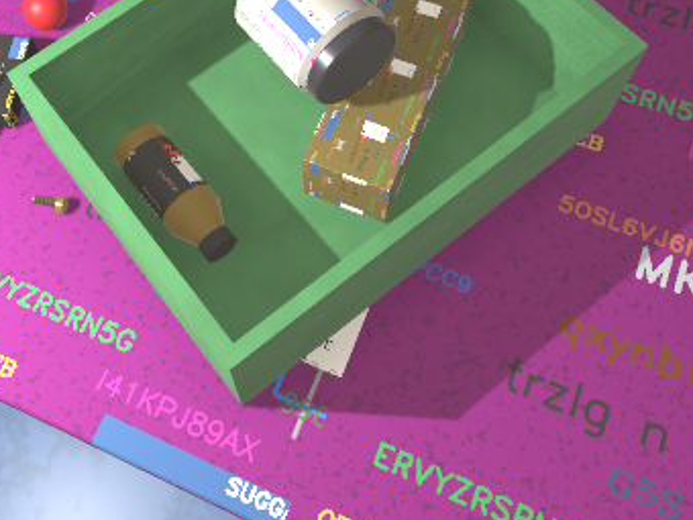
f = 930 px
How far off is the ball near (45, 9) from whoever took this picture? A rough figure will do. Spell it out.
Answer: eighty-two centimetres
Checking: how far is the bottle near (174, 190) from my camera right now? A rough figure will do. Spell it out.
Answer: seventy-five centimetres
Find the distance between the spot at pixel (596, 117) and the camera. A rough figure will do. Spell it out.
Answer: eighty centimetres
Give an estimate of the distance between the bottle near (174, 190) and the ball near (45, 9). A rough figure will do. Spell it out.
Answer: twenty-four centimetres
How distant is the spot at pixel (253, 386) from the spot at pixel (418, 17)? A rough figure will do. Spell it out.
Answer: thirty-four centimetres
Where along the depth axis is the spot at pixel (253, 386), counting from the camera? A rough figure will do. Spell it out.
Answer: seventy-two centimetres
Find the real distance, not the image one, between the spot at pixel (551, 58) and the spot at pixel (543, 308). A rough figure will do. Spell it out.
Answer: twenty-two centimetres
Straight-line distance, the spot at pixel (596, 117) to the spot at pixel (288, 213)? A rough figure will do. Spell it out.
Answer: twenty-seven centimetres
